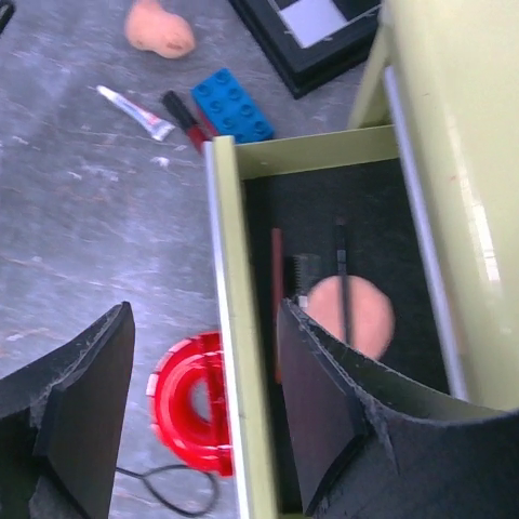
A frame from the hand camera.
Operator: Would the gripper still be short of the lip gloss @ (x=172, y=102) after advancing 59 centimetres in the direction it points?
A. Yes
B. No
Robot: B. No
Operator: Do I correct left or right to get aligned with the lip gloss @ (x=172, y=102)?
A. right
B. left
Robot: B. left
